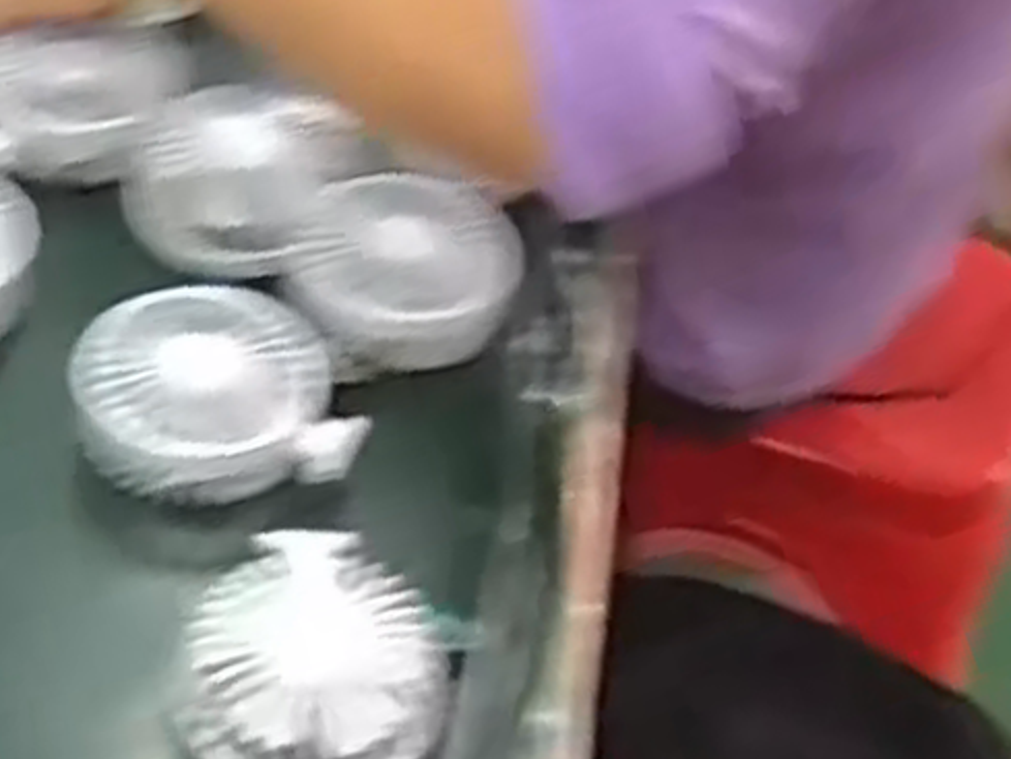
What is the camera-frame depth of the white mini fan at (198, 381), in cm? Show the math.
Edge pixels: (74, 421), (366, 421)
True span across the view ≈ 11.5 cm
Span in the image = 366 - 74 = 292 px
Focal length ≈ 1610 px
Depth = focal length * true span / span in the image = 1610 * 11.5 / 292 = 63.4 cm
